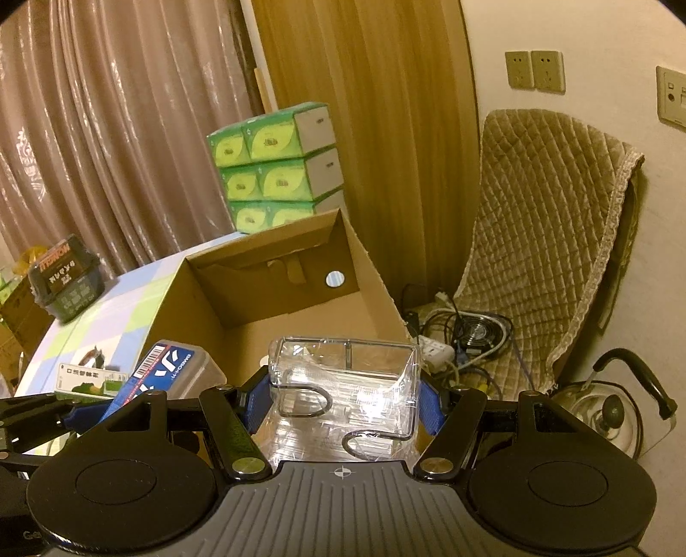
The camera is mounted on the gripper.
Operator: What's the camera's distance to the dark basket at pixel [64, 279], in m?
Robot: 0.551 meters from the camera.
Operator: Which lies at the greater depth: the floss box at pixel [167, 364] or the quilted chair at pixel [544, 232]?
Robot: The quilted chair lies farther out.
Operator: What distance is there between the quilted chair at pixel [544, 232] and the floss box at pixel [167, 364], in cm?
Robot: It comes to 64.3 centimeters.
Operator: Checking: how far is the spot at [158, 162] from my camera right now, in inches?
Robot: Close to 50.1 inches.
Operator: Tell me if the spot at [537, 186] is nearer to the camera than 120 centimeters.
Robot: Yes.
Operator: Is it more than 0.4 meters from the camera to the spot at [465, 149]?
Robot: Yes.
